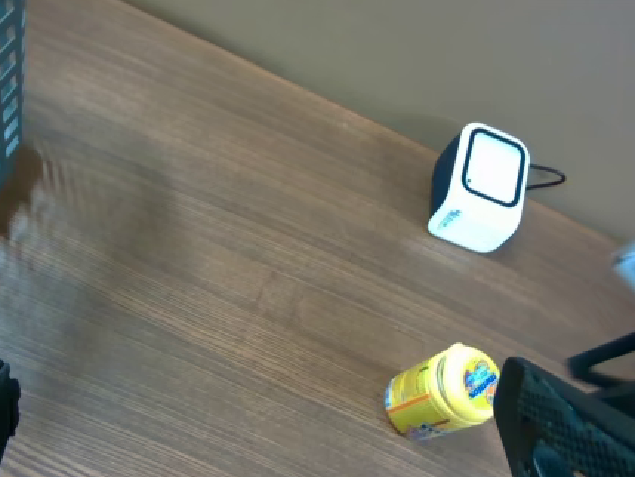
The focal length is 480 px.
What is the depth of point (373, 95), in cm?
63.7
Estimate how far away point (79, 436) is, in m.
0.353
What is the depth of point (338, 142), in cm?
60.5
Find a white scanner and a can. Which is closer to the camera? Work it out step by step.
White scanner: at (481, 169), depth: about 53.5 cm
Can: at (438, 397), depth: about 35.5 cm
Comparison: 35.5 < 53.5
Closer to the camera: can
